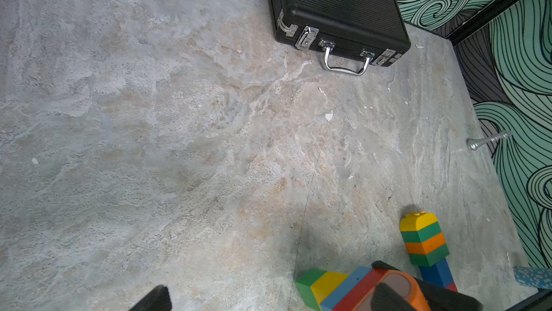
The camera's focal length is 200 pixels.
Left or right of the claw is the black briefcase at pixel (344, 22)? Relative to the gripper, the black briefcase at pixel (344, 22) is on the right.
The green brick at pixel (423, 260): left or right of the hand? To reach the green brick at pixel (423, 260), the hand has to go right.
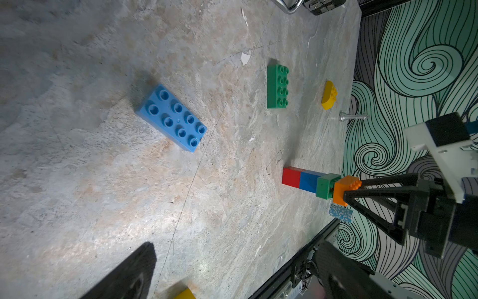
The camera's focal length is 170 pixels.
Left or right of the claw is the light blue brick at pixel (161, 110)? Relative to the gripper, the light blue brick at pixel (161, 110) is on the left.
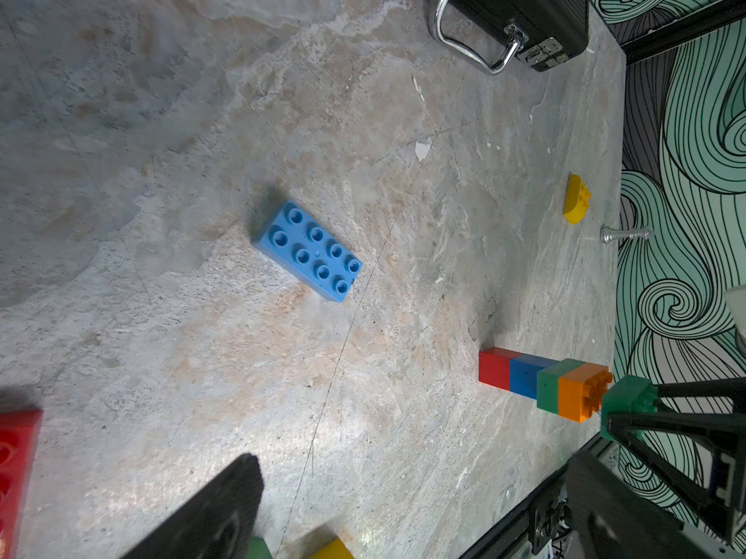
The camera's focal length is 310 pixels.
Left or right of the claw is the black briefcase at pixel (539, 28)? Relative to the gripper, the black briefcase at pixel (539, 28) is on the right.
